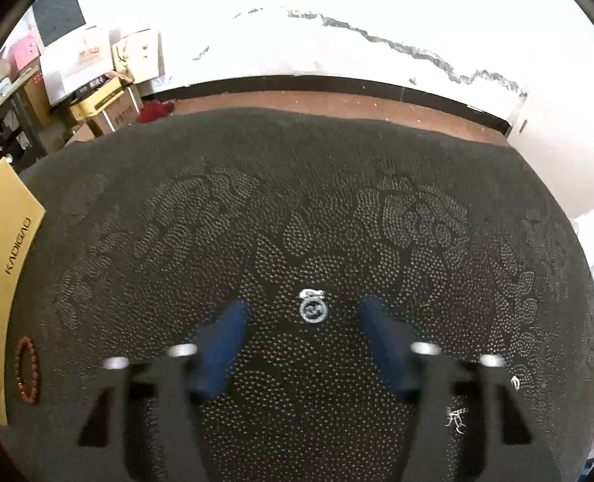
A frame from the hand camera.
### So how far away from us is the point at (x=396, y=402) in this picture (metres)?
Maybe 0.092 m.

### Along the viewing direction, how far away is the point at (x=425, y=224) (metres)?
It's about 0.148 m away.

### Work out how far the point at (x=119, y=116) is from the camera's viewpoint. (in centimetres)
That's 94.3 cm.

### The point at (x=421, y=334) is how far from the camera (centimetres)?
11.0 cm, roughly.

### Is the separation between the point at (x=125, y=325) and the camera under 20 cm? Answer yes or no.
Yes.

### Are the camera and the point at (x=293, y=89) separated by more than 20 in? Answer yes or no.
Yes.

